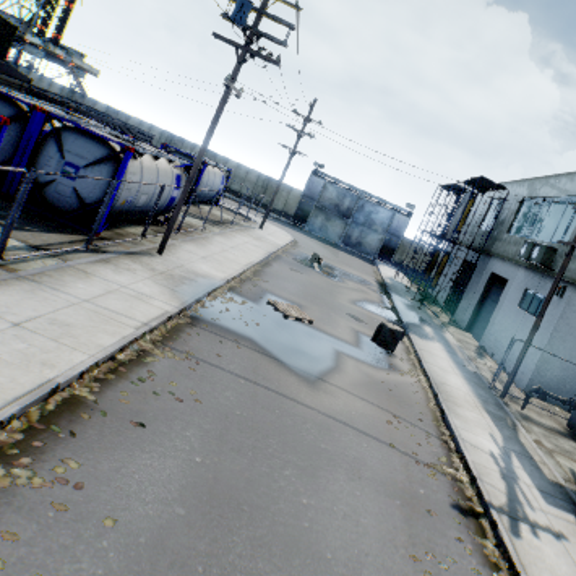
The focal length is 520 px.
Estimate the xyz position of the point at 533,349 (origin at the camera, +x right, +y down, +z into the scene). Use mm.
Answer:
(10321, 2574, 20845)

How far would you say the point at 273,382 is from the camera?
1210 cm

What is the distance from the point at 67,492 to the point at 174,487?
1.32 metres

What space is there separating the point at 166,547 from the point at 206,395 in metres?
4.02

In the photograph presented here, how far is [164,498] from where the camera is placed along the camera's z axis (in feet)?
23.3

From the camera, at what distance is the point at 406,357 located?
19.2 metres

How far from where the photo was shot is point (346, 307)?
78.0ft

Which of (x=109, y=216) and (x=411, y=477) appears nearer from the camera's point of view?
(x=411, y=477)

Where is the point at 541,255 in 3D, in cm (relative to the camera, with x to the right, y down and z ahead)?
(1114, -142, 2142)

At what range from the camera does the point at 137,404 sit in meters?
9.01

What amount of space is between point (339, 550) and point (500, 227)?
27.9 meters

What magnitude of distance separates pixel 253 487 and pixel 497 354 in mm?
19504

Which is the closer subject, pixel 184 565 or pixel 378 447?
pixel 184 565

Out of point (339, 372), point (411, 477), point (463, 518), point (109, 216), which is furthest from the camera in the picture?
point (109, 216)

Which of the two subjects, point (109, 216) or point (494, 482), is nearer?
point (494, 482)

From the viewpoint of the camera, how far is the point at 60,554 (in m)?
5.80

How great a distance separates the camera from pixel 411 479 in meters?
10.1

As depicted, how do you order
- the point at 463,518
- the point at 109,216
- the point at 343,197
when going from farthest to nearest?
the point at 343,197, the point at 109,216, the point at 463,518

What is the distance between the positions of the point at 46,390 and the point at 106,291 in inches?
199

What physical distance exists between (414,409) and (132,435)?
8272 millimetres

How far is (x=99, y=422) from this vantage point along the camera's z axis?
817 centimetres

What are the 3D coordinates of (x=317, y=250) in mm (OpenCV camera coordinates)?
(2521, -3047, 40977)

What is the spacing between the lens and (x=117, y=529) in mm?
6359
